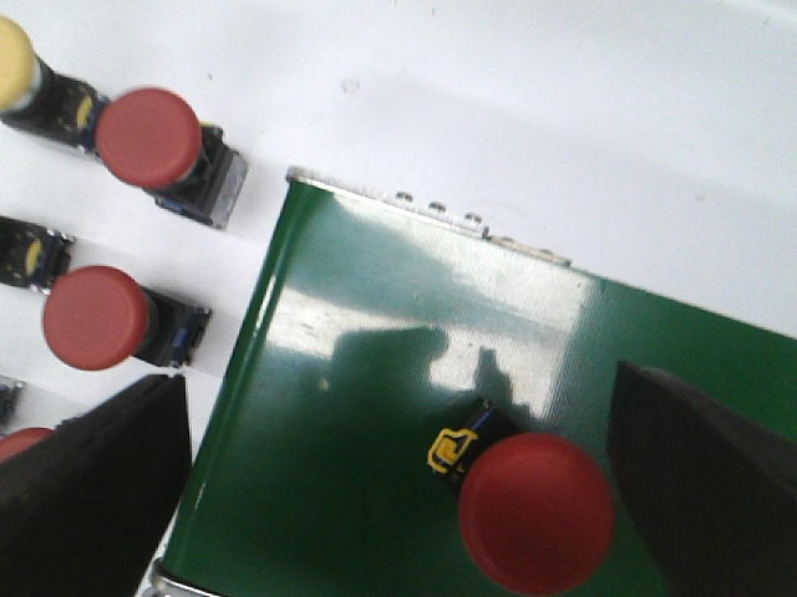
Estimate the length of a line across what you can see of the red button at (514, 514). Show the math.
Actual size ≈ 4.2 cm
Opposite edges: (460, 514), (614, 514)
Apparent size = 614 - 460 = 154 px
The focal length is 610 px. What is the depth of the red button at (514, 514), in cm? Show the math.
Distance from the camera = focal length * actual size / apparent size = 610 * 4.2 / 154 = 16.6 cm
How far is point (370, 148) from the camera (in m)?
0.308
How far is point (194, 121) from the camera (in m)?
0.232
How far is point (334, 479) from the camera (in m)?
0.219
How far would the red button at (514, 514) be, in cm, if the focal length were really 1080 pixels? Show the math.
Distance from the camera = focal length * actual size / apparent size = 1080 * 4.2 / 154 = 29.5 cm
